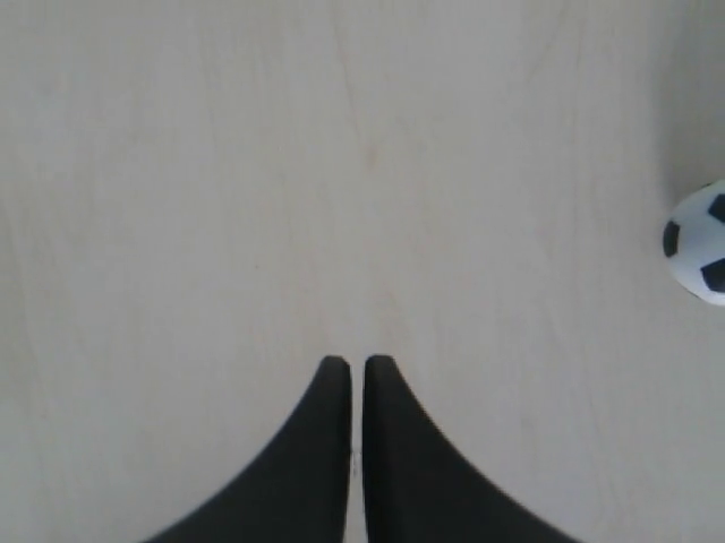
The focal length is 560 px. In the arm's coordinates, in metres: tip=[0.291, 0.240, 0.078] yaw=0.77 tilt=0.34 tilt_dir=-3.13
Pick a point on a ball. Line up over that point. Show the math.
Ball: pixel (693, 240)
Going straight down, the gripper lands at: (412, 309)
Error right in the picture ≈ 0.078 m
Error up in the picture ≈ 0.032 m
Picture right, in the arm's axes = (cos(yaw), sin(yaw)) = (cos(0.77), sin(0.77)) = (0.718, 0.696)
Picture up, in the arm's axes = (-sin(yaw), cos(yaw)) = (-0.696, 0.718)
Move = error right × picture right + error up × picture up = 0.078 × (0.718, 0.696) + 0.032 × (-0.696, 0.718) = (0.034, 0.077) m
Goal = tip + move = (0.291, 0.240) + (0.034, 0.077) = (0.325, 0.317) m
Distance to move = √(0.034² + 0.077²) = 0.084 m
Lined up already (within 0.02 m)? 0.084 ≥ 0.02, so no
